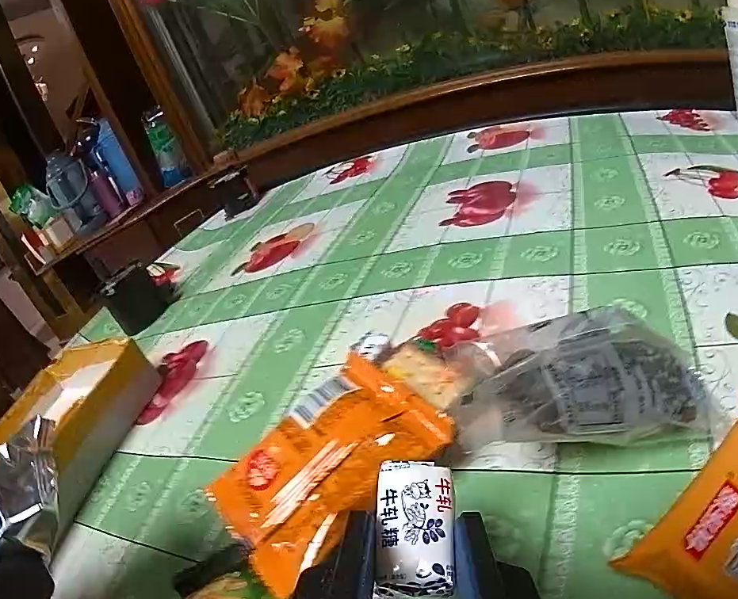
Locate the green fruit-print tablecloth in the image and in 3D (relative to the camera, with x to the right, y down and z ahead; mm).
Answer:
[575, 230], at (134, -50, 301)

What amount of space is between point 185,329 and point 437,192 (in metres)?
0.257

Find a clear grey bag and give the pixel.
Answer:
(583,381)

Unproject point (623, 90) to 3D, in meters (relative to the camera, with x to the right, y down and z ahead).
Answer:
(0.599, -0.549, 1.010)

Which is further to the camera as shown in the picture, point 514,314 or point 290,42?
point 290,42

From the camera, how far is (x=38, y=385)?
1.320 ft

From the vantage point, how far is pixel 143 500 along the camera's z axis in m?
0.239

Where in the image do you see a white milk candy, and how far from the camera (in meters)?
[414,525], 0.111 meters

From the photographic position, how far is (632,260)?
0.834ft

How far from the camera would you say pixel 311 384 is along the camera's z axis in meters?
0.264

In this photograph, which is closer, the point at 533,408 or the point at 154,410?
the point at 533,408

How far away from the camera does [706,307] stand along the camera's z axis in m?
0.199

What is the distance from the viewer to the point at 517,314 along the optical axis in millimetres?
248

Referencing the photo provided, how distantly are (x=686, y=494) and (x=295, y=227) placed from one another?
1.502ft

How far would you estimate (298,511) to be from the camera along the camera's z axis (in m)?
0.161

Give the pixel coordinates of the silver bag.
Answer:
(20, 497)

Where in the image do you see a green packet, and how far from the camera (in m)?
(218,597), 0.156 m

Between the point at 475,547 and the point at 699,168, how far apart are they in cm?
37.7

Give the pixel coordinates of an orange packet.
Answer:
(329, 454)

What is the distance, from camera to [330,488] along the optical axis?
0.162 meters

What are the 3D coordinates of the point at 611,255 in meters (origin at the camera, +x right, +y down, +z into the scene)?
(0.142, -0.031, 0.264)

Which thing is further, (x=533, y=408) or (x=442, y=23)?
(x=442, y=23)

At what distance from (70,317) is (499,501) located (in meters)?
2.449
